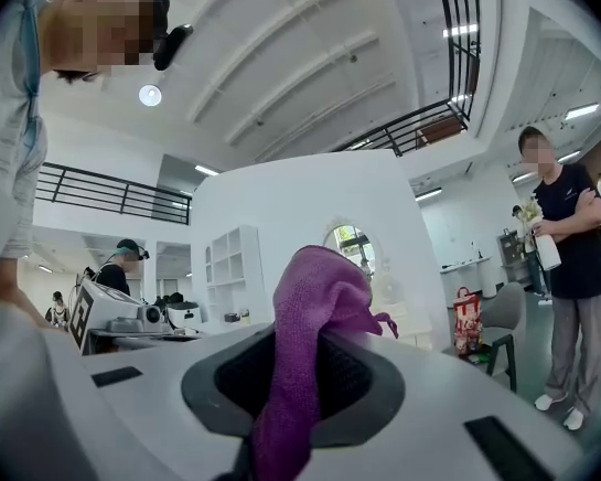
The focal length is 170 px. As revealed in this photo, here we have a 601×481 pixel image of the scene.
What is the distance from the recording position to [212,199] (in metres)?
2.875

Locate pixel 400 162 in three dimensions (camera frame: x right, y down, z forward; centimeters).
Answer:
(172.6, -132.8, 247.0)

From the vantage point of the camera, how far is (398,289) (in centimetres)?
101.2

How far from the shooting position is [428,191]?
275.8 cm

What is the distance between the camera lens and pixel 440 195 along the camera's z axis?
2.955 metres

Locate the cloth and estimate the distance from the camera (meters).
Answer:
[313, 310], 0.096 meters

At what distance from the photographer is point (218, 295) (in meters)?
2.044

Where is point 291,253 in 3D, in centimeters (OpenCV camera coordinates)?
(-8.9, 12.9, 167.9)

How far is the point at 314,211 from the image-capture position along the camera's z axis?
1.579 metres

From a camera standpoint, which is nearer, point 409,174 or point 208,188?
point 409,174

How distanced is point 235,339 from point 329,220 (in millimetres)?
1457

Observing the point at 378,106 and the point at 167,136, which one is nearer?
the point at 167,136

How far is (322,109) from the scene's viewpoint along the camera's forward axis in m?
4.212

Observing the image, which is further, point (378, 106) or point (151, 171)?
point (378, 106)

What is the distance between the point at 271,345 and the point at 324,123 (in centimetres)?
598.0

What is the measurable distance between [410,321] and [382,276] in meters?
0.392

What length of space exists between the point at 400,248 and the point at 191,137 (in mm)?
5753

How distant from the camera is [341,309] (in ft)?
0.344
